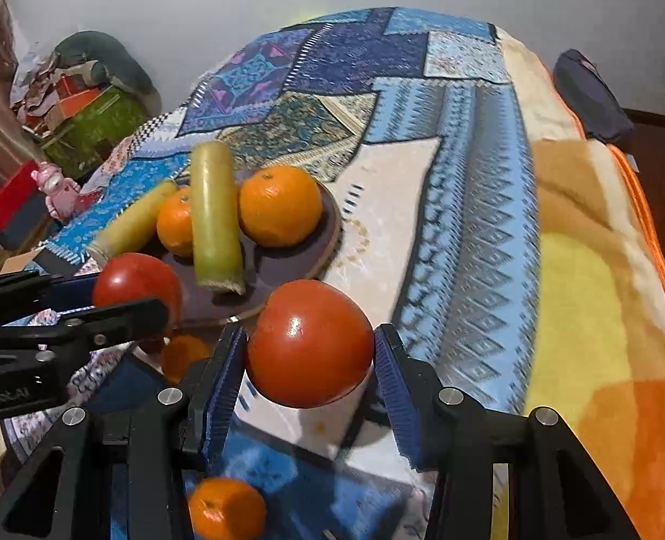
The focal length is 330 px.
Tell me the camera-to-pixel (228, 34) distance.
114.4 cm

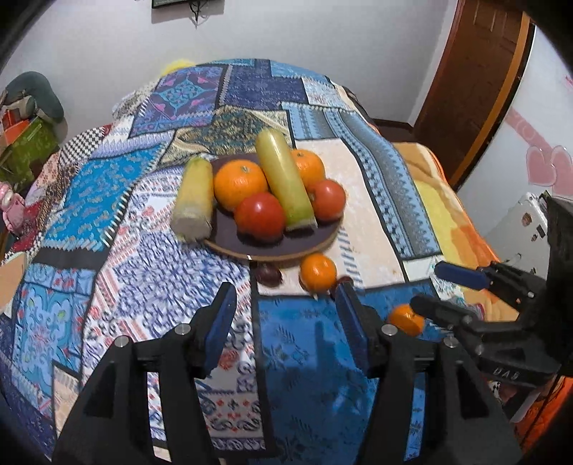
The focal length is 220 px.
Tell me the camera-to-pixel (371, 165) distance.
32.1 cm

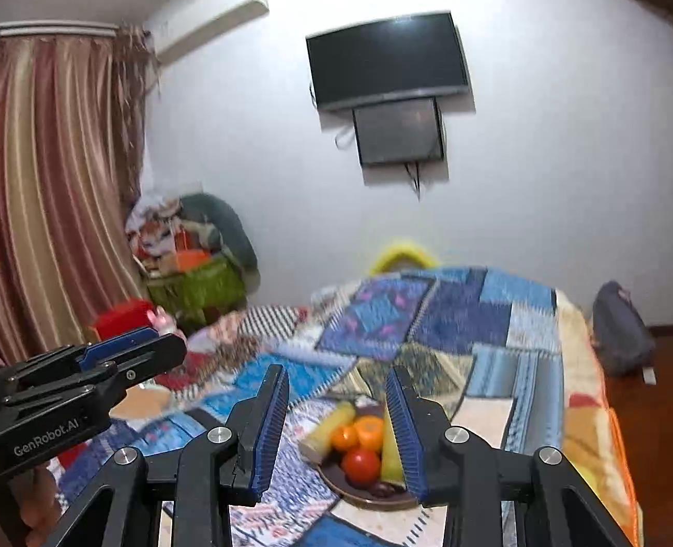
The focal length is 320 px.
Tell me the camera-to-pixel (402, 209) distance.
151.8 cm

